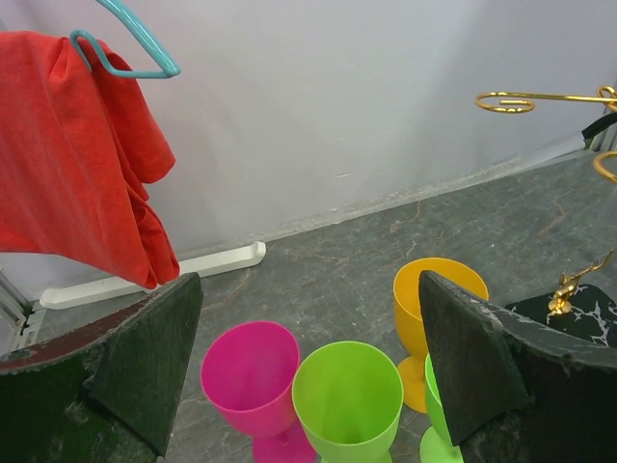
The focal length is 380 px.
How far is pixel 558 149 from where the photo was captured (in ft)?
2.576

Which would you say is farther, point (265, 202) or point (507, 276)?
point (265, 202)

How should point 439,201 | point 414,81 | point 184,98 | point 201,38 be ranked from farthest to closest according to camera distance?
point 439,201 → point 414,81 → point 184,98 → point 201,38

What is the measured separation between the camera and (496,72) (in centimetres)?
62.4

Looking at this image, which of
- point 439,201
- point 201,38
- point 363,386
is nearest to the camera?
point 363,386

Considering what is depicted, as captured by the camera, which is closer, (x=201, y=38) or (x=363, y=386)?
(x=363, y=386)

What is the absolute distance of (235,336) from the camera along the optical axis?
341 mm

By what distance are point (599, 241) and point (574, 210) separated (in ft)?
0.261

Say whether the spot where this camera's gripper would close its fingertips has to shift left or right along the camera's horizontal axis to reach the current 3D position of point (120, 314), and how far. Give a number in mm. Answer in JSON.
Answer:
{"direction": "left", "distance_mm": 50}

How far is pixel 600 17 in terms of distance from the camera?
24.67 inches

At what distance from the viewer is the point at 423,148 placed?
66.8 cm

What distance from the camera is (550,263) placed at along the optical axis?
0.560 meters

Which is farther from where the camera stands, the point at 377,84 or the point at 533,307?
the point at 377,84

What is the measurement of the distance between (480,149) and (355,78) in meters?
0.308

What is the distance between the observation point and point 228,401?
0.330m

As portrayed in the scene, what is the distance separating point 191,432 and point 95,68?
39.0 centimetres

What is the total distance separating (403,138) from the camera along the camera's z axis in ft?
2.111

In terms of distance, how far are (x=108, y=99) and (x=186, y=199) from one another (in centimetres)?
31.5

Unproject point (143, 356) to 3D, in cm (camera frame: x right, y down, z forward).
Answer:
(-4.4, 3.3, 9.7)

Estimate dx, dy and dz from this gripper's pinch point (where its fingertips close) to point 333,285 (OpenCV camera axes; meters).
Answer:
(0.031, 0.064, 0.434)

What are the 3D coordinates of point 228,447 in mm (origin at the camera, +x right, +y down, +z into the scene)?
(-96, 242, 417)

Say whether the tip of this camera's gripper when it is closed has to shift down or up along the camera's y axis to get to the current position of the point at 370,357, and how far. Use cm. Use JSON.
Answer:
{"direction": "down", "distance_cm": 8.5}

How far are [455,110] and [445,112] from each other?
19 mm

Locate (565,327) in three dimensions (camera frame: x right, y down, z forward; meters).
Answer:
(0.308, 0.119, 0.457)

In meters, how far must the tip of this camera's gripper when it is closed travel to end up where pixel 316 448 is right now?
0.192

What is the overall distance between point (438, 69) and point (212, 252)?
47.9 cm

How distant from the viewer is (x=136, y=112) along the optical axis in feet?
1.013
